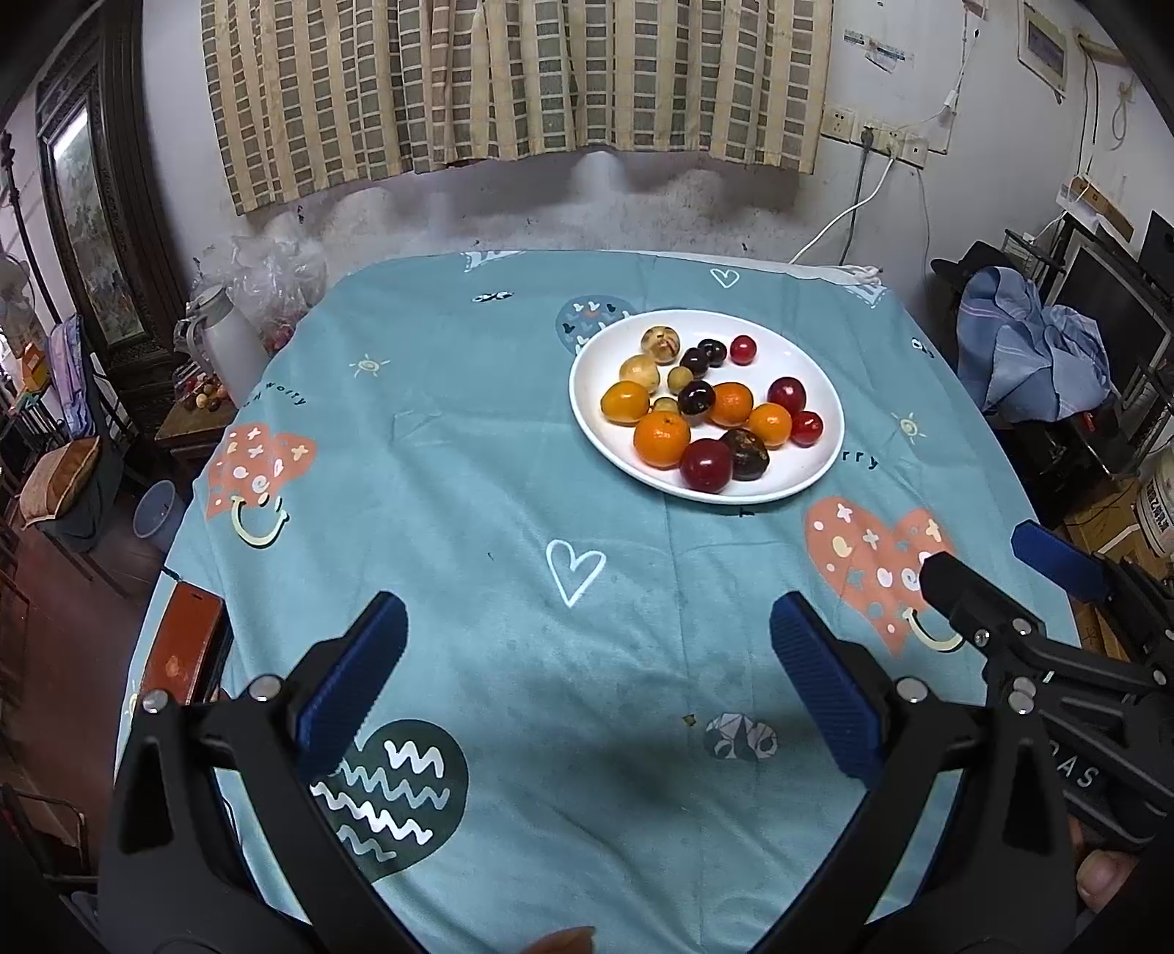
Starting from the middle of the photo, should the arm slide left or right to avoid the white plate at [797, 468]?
left

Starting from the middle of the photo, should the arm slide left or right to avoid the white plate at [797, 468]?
left

